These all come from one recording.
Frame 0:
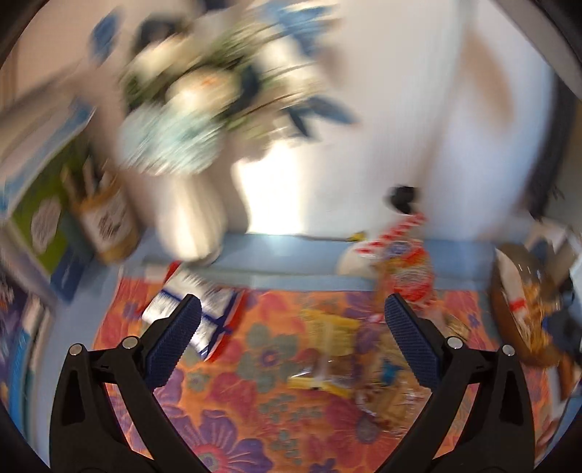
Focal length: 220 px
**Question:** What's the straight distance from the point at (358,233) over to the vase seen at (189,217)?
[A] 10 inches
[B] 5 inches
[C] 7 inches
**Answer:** A

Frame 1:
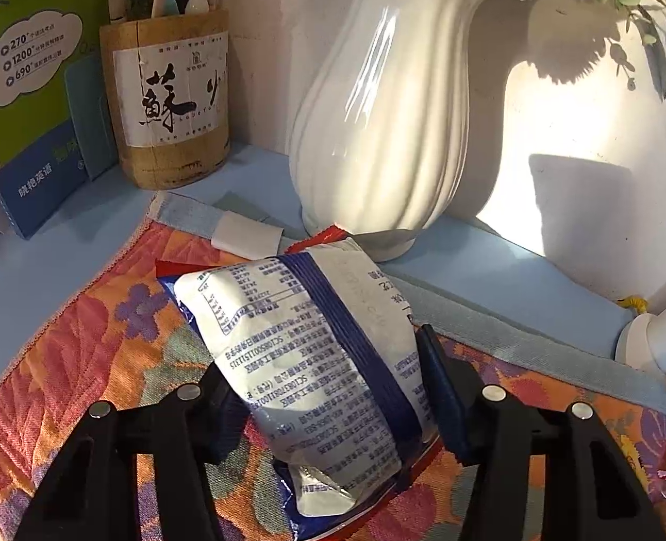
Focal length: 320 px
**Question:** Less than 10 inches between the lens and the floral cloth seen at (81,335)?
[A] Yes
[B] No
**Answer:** A

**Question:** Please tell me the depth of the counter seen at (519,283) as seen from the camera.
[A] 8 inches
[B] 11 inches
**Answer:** A

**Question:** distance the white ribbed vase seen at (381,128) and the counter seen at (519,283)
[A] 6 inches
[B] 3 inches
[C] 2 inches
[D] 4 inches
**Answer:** A

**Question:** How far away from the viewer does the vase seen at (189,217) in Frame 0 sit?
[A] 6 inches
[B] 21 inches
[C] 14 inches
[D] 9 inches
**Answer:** D

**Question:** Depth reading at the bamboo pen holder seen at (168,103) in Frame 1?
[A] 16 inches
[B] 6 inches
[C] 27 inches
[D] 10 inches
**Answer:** B

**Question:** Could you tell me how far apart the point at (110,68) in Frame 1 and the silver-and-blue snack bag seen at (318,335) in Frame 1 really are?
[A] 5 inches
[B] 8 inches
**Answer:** B

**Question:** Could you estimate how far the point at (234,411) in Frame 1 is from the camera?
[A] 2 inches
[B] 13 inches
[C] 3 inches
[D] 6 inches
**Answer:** C

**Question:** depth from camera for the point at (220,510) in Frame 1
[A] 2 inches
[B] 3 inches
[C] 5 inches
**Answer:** B

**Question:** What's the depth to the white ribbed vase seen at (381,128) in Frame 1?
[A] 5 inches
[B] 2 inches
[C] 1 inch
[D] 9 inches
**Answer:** A

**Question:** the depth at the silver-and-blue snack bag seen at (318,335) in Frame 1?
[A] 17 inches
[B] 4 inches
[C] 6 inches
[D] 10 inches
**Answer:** B

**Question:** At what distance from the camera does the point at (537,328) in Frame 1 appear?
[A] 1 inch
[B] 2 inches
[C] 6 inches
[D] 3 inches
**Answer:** C

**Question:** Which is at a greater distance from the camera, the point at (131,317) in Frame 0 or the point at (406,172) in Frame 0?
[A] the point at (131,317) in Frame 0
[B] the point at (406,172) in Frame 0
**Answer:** B

